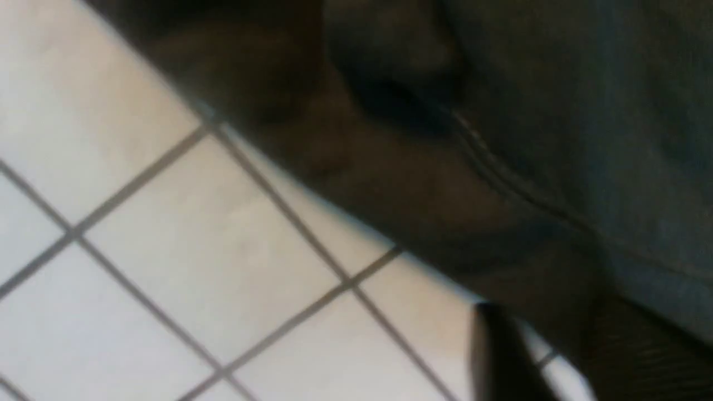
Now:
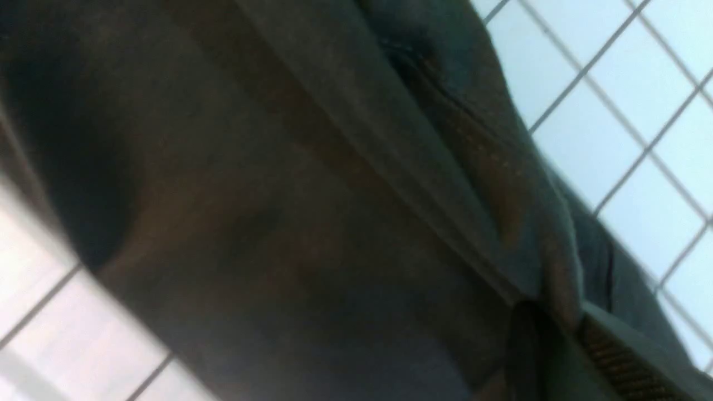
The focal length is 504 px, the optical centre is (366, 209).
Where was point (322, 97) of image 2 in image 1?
out of view
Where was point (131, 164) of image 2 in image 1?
out of view
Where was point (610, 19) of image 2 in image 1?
out of view
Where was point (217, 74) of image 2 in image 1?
out of view
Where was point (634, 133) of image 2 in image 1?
out of view
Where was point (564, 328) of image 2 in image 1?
on the gripper
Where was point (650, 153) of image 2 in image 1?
out of view
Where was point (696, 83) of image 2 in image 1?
out of view
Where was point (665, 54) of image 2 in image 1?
out of view
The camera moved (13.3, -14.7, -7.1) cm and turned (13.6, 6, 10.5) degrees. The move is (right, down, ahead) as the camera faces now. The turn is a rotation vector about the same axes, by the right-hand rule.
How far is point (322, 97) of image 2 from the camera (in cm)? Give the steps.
Same point in image 1: out of view, so can't triangulate
Depth ≈ 19.4 cm
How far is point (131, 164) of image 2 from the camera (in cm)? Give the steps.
Same point in image 1: out of view, so can't triangulate
Depth ≈ 18.5 cm
